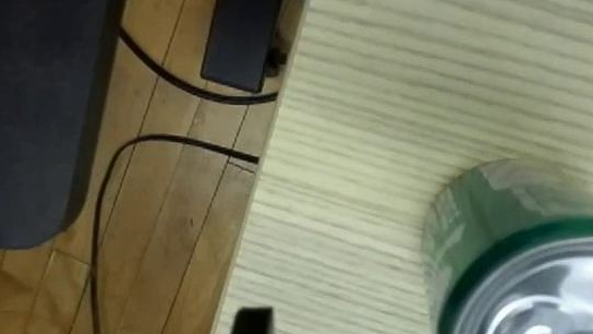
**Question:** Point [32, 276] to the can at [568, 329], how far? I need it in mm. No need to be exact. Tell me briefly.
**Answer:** Best guess: 1032 mm.

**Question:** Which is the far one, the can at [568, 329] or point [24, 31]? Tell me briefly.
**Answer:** It's point [24, 31].

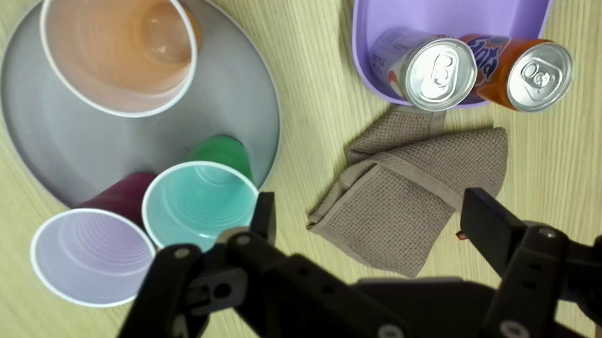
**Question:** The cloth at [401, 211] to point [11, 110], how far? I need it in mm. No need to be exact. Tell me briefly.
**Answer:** Best guess: 417 mm.

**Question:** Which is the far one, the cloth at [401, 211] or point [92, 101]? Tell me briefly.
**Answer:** It's the cloth at [401, 211].

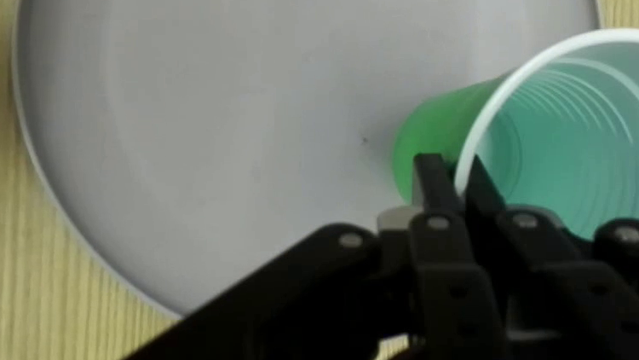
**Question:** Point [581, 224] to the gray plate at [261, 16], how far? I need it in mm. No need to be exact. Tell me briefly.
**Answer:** Best guess: 164 mm.

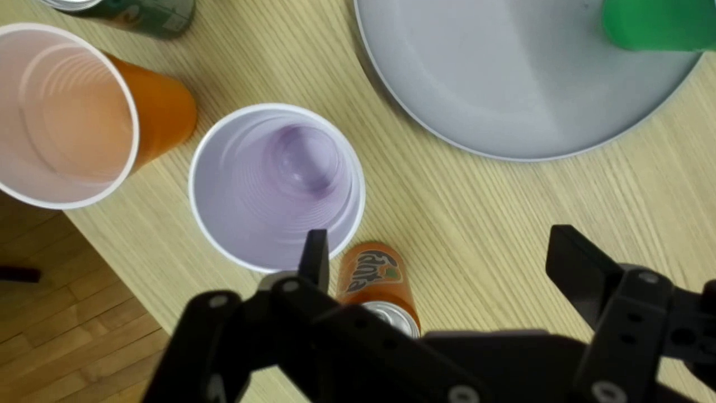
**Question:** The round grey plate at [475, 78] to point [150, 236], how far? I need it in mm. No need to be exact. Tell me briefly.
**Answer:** Best guess: 294 mm.

